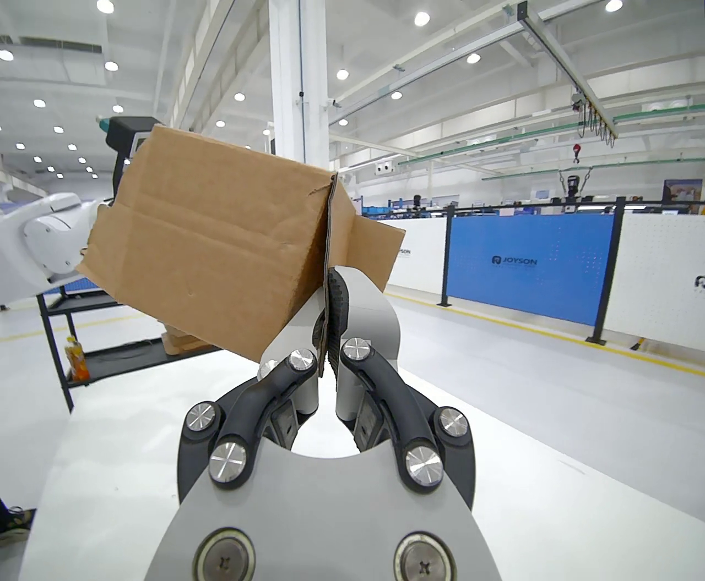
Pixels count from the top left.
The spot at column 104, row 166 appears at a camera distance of 559 cm.
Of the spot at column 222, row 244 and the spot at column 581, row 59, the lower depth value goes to the spot at column 222, row 244.
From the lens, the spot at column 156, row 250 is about 12 cm away.
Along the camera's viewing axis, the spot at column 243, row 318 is 12 cm out.
